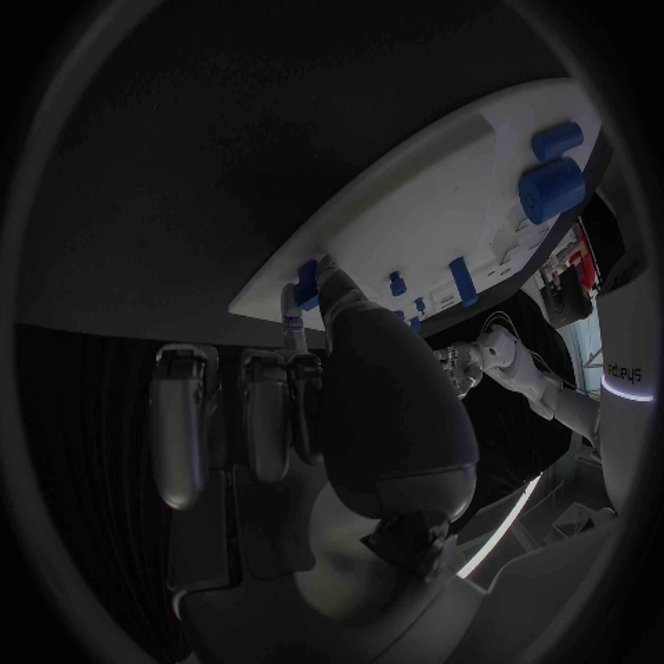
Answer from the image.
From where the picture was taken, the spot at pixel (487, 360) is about 14.7 inches away.
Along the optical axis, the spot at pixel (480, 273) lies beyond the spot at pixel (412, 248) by 3.7 inches.
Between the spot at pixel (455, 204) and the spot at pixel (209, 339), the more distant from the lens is the spot at pixel (209, 339).
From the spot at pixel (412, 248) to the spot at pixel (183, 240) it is 6.3 inches.
